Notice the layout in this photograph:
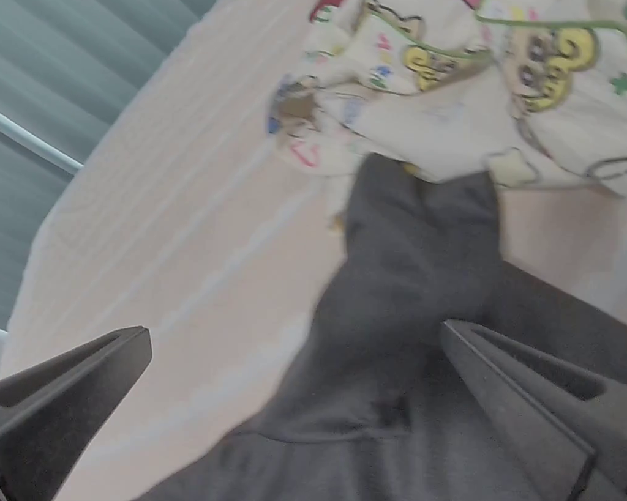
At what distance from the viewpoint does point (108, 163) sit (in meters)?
0.64

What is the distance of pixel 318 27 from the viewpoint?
167 millimetres

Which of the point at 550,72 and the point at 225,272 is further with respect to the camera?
the point at 225,272

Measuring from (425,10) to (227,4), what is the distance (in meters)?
0.72

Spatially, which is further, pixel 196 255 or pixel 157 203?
pixel 157 203

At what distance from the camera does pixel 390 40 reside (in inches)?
5.50

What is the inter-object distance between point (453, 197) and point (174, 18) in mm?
1302

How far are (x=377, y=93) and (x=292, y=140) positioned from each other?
2.17 inches

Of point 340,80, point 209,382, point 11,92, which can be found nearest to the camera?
point 340,80

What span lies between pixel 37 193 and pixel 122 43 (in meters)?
0.85

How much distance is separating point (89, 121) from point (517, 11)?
1482 millimetres

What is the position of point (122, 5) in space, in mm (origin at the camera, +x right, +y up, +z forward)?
(-703, 865, 802)

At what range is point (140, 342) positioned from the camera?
0.09 m

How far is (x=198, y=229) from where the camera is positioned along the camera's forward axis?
0.27 m

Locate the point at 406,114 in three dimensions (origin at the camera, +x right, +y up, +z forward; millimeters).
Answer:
(44, 60, 134)

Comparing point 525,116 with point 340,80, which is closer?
point 525,116

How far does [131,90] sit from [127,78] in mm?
55

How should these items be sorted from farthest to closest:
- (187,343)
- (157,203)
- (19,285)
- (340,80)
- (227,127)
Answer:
(19,285), (157,203), (227,127), (187,343), (340,80)

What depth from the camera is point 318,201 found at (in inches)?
7.83

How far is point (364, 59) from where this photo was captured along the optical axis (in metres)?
0.15

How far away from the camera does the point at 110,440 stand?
24.2 cm

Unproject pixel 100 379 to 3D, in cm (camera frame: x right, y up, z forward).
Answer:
(-5.1, -3.5, 6.9)

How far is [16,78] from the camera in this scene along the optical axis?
2.622 ft
